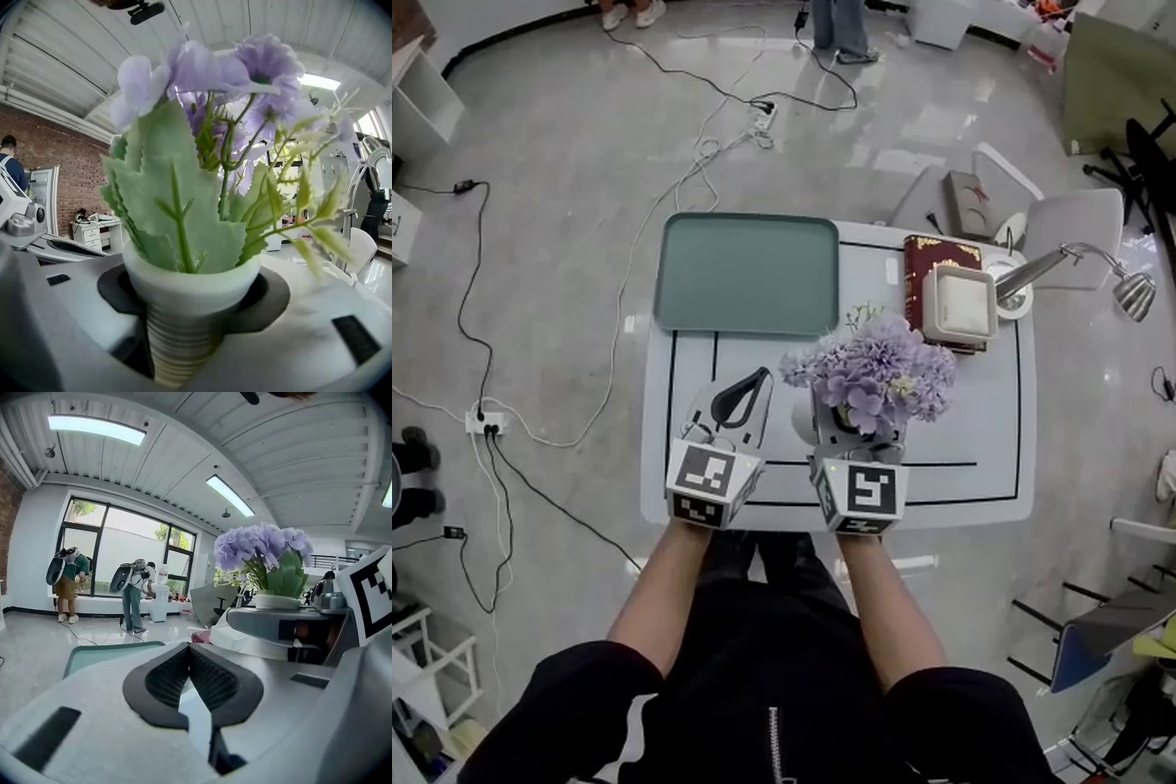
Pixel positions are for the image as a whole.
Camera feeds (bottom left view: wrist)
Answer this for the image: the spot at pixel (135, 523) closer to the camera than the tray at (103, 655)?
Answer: no
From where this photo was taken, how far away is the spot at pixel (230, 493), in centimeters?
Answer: 146.7
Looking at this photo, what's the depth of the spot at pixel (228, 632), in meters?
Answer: 0.436
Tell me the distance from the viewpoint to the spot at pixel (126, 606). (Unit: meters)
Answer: 1.684
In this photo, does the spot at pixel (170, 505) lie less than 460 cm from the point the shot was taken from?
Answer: yes
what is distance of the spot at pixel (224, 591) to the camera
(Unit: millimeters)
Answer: 3099
